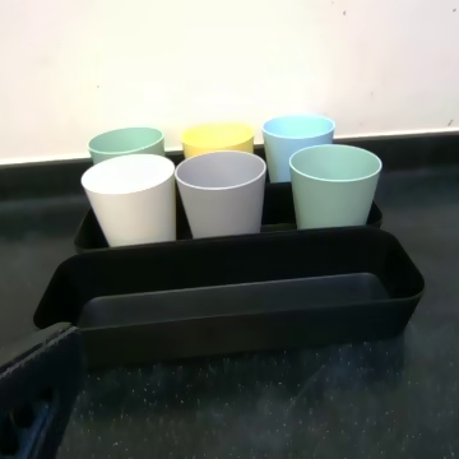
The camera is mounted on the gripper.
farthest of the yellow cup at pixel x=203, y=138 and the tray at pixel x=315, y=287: yellow cup
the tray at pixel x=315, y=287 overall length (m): 0.259
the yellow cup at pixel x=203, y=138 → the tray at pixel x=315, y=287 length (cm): 18.7
